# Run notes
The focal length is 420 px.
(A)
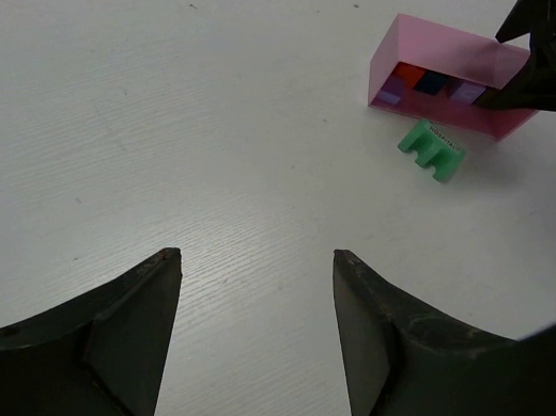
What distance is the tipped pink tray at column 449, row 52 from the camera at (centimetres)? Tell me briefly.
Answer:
Roughly 42.8 centimeters from the viewpoint.
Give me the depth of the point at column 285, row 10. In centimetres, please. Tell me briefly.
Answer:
Around 50.1 centimeters.
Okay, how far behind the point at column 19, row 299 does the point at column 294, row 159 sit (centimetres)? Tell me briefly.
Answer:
About 10.6 centimeters.
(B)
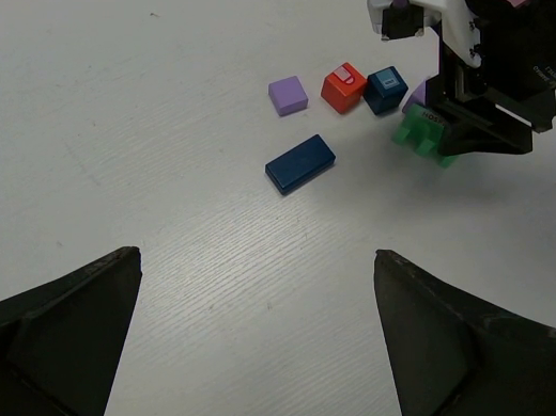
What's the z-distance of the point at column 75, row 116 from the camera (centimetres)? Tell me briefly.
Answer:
About 40.4 centimeters.
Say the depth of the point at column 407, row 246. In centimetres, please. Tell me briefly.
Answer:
Roughly 37.9 centimeters.
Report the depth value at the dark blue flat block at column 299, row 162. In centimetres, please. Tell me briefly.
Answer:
Close to 38.4 centimeters.
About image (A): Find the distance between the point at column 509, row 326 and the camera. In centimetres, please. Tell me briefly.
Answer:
About 40.8 centimeters from the camera.
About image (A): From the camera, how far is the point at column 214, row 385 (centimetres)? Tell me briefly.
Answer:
Maybe 32.8 centimeters.
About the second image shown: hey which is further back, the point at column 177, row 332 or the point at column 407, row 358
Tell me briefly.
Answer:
Probably the point at column 177, row 332.
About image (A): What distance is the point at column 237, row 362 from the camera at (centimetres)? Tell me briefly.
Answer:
Approximately 33.8 centimeters.
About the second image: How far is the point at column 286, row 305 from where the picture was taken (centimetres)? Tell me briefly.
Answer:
Somewhere near 35.6 centimeters.
